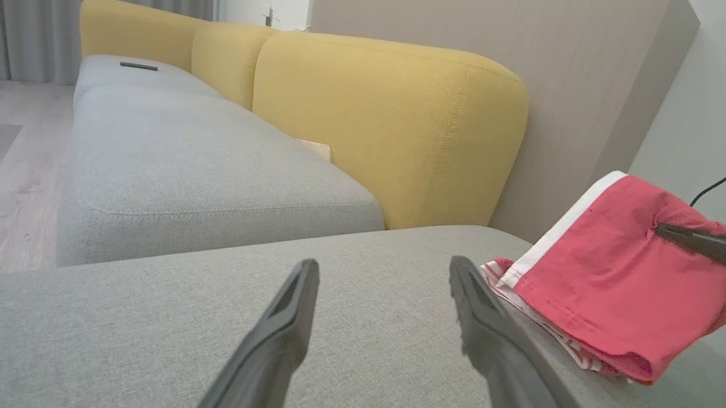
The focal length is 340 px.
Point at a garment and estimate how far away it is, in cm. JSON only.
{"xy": [603, 280], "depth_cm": 32.2}
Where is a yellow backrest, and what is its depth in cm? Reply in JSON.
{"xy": [388, 114], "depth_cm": 79.6}
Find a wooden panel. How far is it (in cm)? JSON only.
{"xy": [562, 66], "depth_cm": 77.5}
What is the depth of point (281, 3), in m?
1.85
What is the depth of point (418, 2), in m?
1.10
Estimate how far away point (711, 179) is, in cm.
76.2
